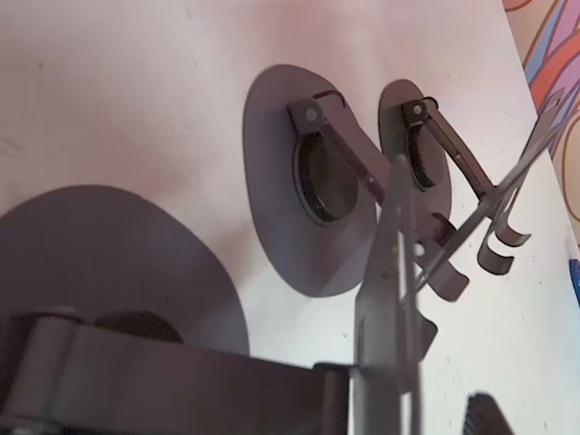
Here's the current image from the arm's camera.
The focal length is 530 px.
distance pixel [548, 39] to pixel [85, 316] (cm): 63
point-to-point distance pixel [229, 99]–pixel [506, 349] (cm): 26
more remote of pixel [548, 39] and pixel [218, 337]: pixel [548, 39]
viewer distance to pixel [451, 340] (cm): 28
pixel [506, 349] depth from viewpoint (cm): 34
